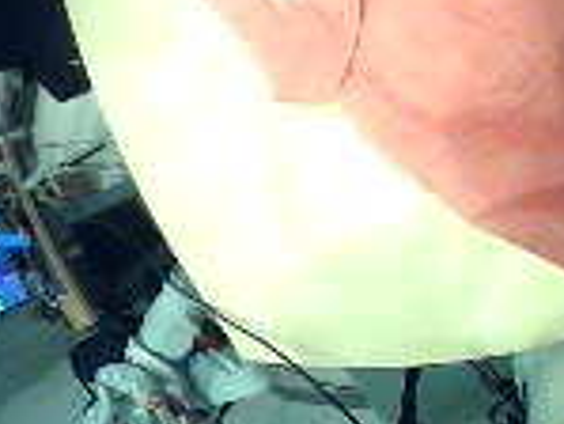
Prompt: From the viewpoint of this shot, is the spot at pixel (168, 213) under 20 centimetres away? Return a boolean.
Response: False

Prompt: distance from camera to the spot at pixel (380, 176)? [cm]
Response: About 20.3 centimetres.

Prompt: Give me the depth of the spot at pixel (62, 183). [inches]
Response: About 84.7 inches.

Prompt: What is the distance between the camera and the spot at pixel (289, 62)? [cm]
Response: About 18.9 centimetres.

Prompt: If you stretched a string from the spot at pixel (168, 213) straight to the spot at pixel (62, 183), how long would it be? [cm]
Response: About 255.3 centimetres.

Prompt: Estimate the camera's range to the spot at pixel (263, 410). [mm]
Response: About 1817 millimetres.

